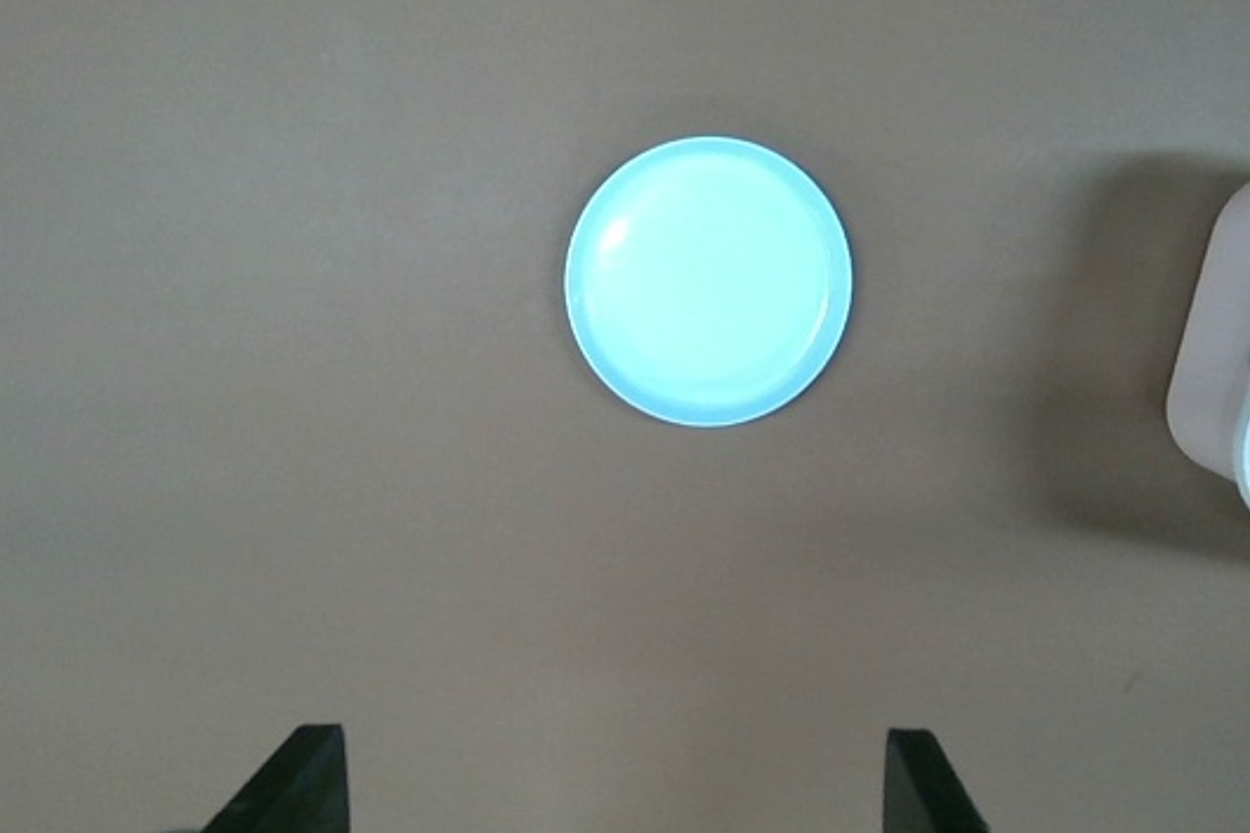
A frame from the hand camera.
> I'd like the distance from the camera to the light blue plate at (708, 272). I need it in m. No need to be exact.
0.60 metres.
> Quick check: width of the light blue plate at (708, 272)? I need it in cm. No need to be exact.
18 centimetres.
